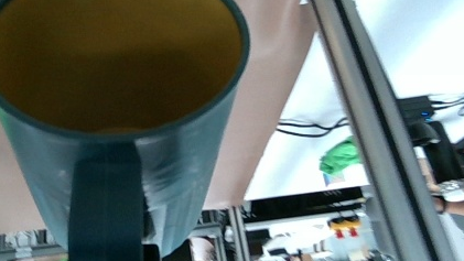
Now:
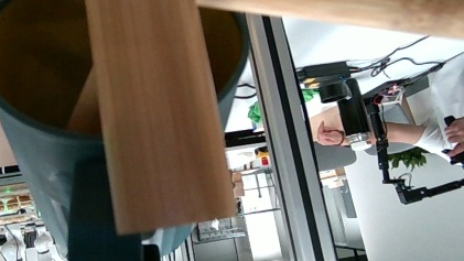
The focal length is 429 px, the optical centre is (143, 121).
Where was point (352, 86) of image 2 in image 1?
[437, 129]
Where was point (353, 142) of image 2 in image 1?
[446, 191]
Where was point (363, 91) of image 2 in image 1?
[452, 140]
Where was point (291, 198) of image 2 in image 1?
[390, 191]
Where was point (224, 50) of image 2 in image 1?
moved
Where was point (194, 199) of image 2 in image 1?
moved
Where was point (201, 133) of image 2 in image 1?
moved
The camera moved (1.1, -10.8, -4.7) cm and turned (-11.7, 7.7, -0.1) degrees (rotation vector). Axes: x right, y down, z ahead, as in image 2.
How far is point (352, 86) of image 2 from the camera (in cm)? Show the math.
In image 1: (437, 129)
Lens distortion: small
Without the rotation = (437, 129) rotated by (11.7, -7.7, 0.1) degrees = (363, 44)
Disparity in y = 44 - 86 = -42 px
Pixels from centre = 44 - 121 = -77 px
Depth = (focal length * move down - pixels from centre * move ahead) / disparity = (429 * (-10.8) - (-77) * (-4.7)) / (-42) = (-4633.2 - 361.9) / (-42) = -4995.1 / (-42) = 118.9 cm
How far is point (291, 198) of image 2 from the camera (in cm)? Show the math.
In image 1: (390, 191)
Lens distortion: small
Without the rotation = (390, 191) rotated by (11.7, -7.7, 0.1) degrees = (316, 101)
Disparity in y = 101 - 198 = -97 px
Pixels from centre = 101 - 121 = -20 px
Depth = (focal length * move down - pixels from centre * move ahead) / disparity = (429 * (-10.8) - (-20) * (-4.7)) / (-97) = (-4633.2 - 94) / (-97) = -4727.2 / (-97) = 48.7 cm
